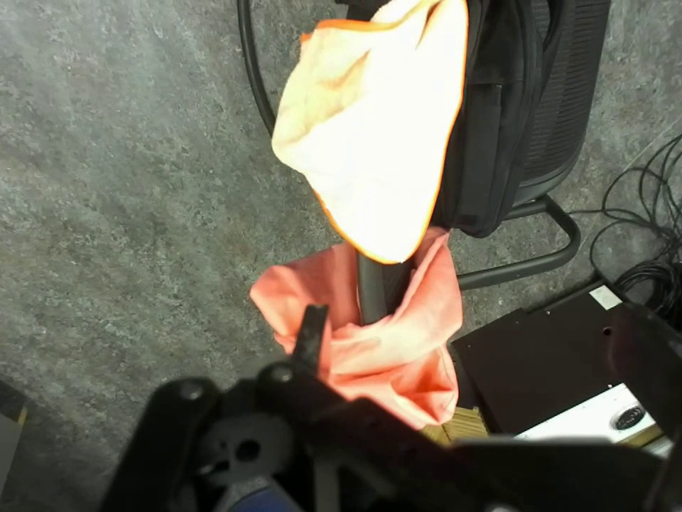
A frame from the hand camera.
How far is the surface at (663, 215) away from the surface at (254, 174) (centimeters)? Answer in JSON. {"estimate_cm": 144.3}
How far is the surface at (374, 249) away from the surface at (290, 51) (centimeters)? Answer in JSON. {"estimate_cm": 97.2}
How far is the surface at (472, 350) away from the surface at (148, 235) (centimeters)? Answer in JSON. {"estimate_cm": 112.9}
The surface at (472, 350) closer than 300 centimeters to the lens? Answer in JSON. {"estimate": true}
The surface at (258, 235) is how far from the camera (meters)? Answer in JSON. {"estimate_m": 1.504}
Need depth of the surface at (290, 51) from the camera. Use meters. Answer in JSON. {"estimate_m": 1.245}
